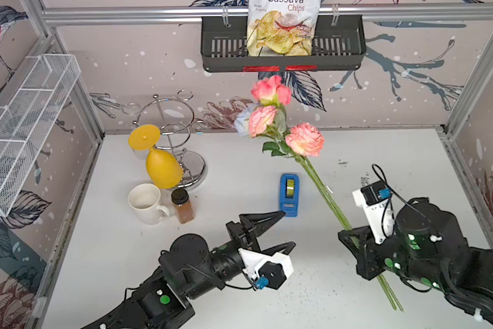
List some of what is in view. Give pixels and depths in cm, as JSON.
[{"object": "white ceramic mug", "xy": [144, 199], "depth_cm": 99.1}, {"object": "chrome wire glass rack", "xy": [172, 113], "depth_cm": 122.5}, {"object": "Chuba cassava chips bag", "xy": [283, 7], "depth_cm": 86.3}, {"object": "brown spice jar", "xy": [180, 197], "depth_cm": 94.8}, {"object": "yellow plastic wine glass", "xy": [163, 169], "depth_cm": 92.1}]
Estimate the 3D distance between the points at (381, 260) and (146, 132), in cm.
58.7
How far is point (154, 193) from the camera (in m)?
0.968
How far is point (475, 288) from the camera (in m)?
0.453
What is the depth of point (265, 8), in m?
0.865
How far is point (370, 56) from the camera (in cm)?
108.1
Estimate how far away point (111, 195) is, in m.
1.079
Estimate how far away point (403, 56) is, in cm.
108.2
